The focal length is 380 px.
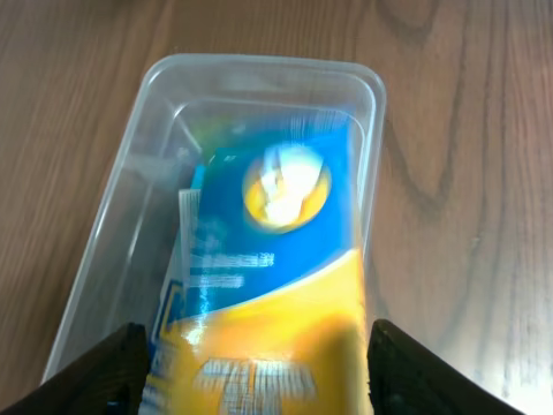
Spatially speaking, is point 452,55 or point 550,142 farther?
point 452,55

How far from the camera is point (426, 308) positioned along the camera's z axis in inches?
9.69

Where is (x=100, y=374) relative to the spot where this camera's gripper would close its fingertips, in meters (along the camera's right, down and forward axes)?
(-0.025, -0.003, -0.028)

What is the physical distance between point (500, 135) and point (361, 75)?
10.9 cm

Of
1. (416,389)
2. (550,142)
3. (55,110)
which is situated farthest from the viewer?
(55,110)

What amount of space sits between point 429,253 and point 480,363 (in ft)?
0.234

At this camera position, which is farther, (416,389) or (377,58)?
(377,58)

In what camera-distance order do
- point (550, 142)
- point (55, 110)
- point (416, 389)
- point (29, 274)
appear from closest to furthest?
point (416, 389), point (550, 142), point (29, 274), point (55, 110)

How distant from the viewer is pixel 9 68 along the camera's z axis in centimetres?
36.6

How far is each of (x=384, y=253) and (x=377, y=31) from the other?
18.3cm

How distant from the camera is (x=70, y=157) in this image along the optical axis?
32.1 centimetres

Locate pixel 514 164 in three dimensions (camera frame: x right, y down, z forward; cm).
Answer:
(16.1, -2.9, 26.5)

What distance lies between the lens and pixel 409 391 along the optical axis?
7.3cm

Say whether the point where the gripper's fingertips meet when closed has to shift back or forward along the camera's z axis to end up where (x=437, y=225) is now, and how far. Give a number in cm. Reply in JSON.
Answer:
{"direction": "forward", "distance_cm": 16.6}

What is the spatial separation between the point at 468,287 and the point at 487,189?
0.068 metres

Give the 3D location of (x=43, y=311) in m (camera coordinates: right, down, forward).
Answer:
(-0.186, 0.083, 0.282)

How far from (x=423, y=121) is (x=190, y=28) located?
223 millimetres

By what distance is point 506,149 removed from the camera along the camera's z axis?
0.269 m

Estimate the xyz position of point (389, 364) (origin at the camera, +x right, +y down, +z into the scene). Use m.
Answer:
(0.024, 0.034, 0.082)

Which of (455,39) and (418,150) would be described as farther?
(455,39)

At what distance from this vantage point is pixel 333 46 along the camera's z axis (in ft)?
1.032

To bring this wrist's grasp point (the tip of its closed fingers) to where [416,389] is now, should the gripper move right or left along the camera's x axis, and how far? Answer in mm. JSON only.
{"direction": "right", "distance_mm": 34}

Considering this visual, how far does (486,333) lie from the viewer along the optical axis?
23.8cm

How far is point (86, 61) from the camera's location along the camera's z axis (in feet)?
1.155

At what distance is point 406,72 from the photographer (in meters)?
0.298

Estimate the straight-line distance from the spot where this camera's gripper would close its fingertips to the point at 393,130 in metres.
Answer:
0.231

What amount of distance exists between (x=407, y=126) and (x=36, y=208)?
0.314 m
